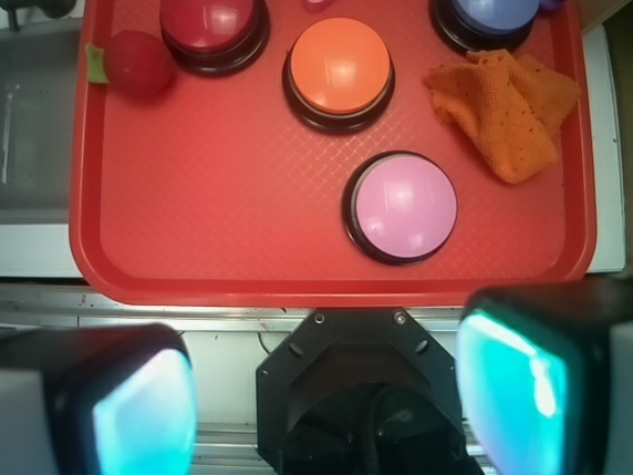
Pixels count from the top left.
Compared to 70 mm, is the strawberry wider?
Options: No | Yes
No
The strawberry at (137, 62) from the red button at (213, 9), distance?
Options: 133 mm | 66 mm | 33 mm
66 mm
